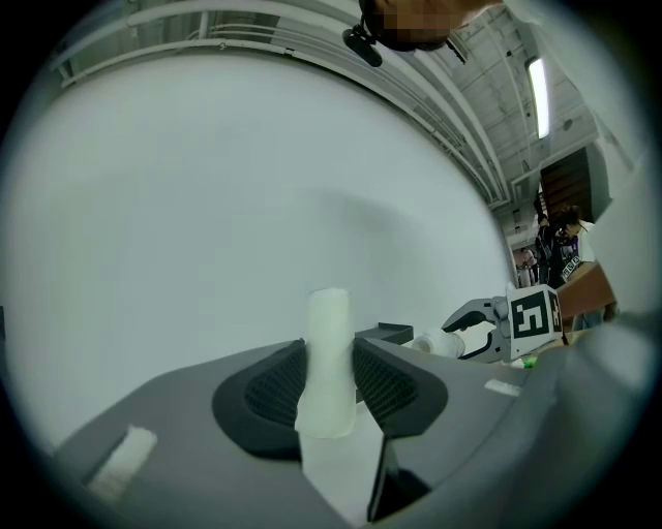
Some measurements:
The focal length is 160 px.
> In the actual world, the tube @ (325, 362) is how far from the surface at (463, 224)?
Options: 168 cm | 73 cm | 111 cm
111 cm
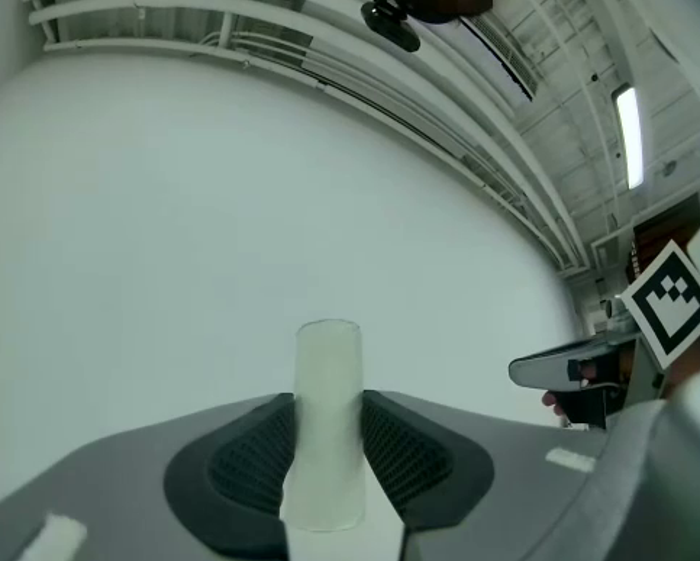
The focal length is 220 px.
> In the actual world, the surface at (380, 126) is how far from the pale cardboard tube @ (328, 393)?
Options: 144 cm | 60 cm | 93 cm
144 cm
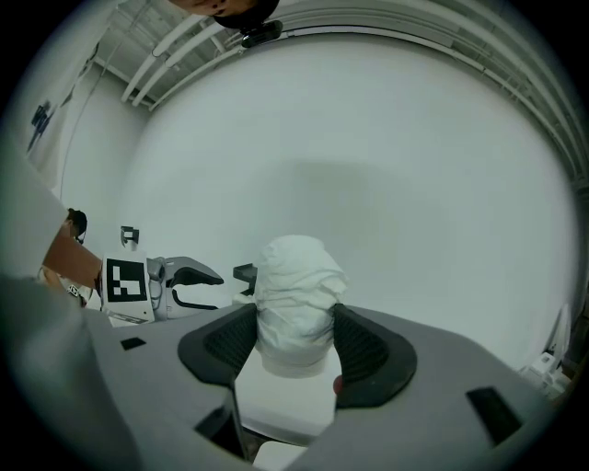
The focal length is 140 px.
> In the actual world, the surface at (260, 237) is how far from the new toilet paper roll @ (295, 294)?
Options: 54 cm | 96 cm | 31 cm | 18 cm
31 cm
